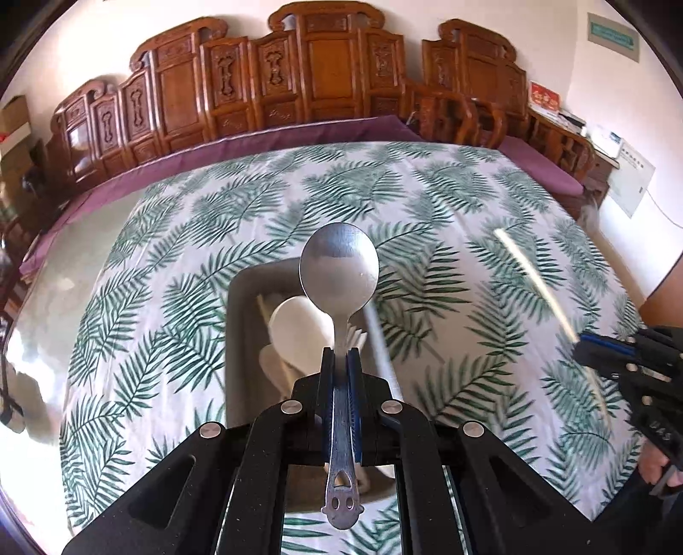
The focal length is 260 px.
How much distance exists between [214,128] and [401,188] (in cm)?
102.6

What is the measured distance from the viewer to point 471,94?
37.81 inches

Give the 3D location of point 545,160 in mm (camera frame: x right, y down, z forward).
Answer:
(1008, -640, 877)

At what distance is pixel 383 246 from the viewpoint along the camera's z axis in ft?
1.085

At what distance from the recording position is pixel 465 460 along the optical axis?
5.6cm

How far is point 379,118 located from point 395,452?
125.5 cm

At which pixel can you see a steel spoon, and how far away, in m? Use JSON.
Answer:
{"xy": [339, 266], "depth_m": 0.142}

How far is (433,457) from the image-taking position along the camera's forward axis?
5.7 centimetres

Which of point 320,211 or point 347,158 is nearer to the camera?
point 320,211

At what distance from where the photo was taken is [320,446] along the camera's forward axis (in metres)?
0.069

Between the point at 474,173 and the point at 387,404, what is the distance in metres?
0.570

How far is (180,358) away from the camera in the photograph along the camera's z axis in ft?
0.773

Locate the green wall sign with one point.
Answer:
(613, 36)

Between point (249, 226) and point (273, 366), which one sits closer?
point (273, 366)

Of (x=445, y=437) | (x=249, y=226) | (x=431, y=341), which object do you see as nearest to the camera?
(x=445, y=437)

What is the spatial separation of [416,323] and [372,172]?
32.3 centimetres

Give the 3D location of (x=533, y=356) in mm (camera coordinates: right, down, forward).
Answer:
(217, 74, 231)

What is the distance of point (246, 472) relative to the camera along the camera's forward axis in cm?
5.3

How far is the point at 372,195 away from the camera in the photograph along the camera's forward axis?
0.406m
